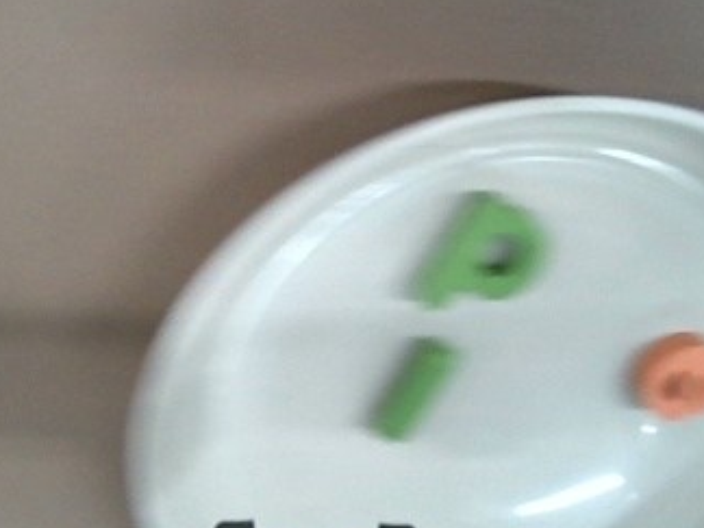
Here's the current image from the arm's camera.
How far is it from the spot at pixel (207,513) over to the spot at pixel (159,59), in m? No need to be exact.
0.12
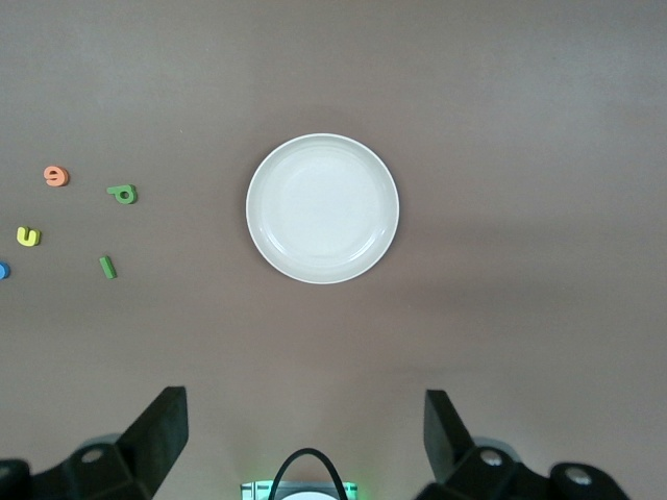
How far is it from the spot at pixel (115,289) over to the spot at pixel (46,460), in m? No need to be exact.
0.33
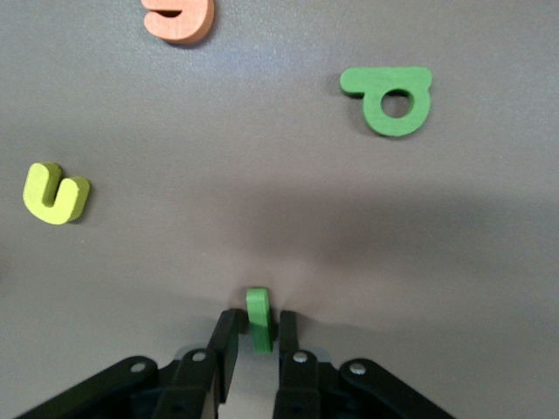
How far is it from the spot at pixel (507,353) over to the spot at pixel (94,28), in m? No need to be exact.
0.22
